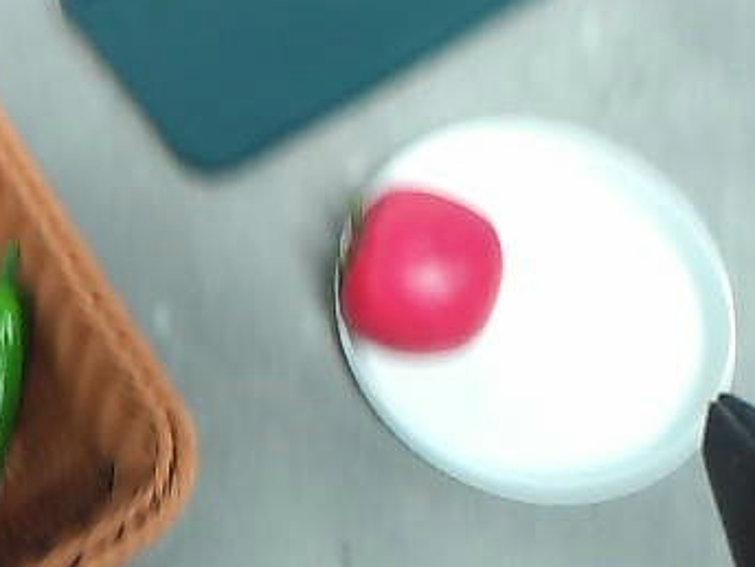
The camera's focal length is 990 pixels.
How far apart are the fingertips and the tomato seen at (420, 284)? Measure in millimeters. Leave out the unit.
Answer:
299
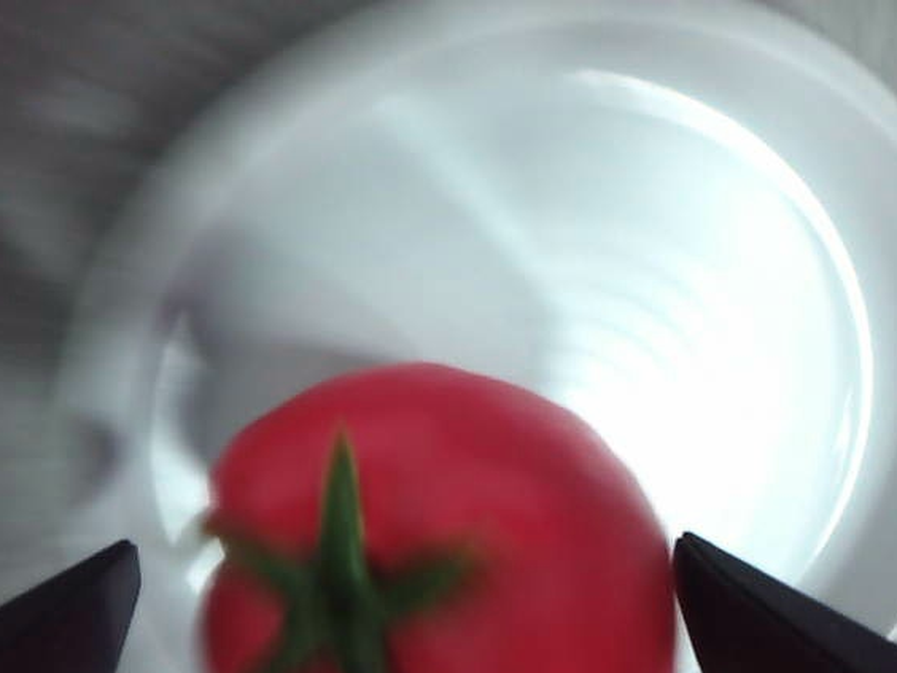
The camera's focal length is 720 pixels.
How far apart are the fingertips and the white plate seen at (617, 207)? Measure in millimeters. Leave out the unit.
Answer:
76
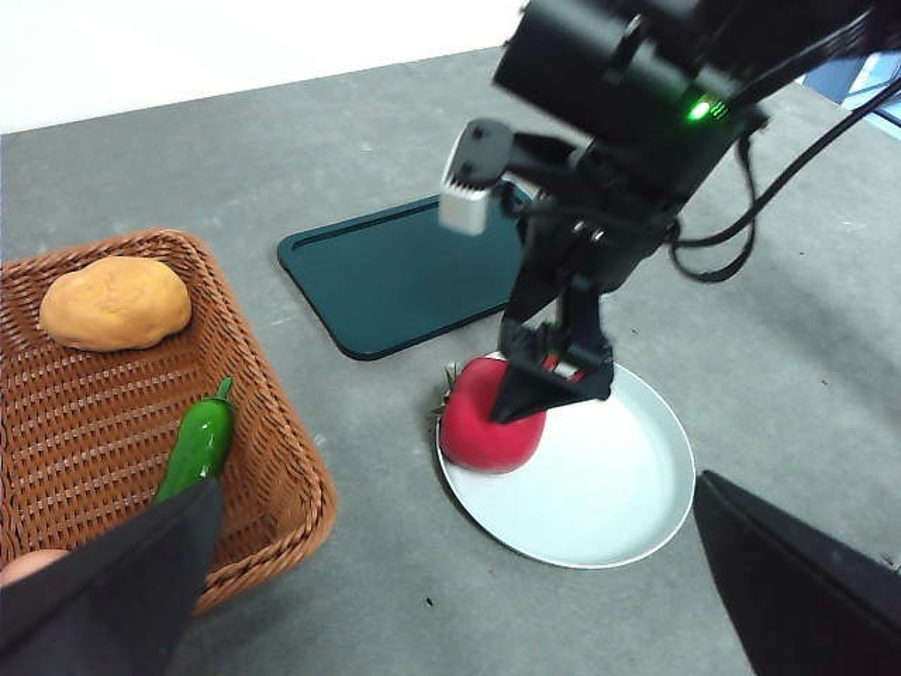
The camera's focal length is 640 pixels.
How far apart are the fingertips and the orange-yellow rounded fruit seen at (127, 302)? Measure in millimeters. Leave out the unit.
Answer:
389
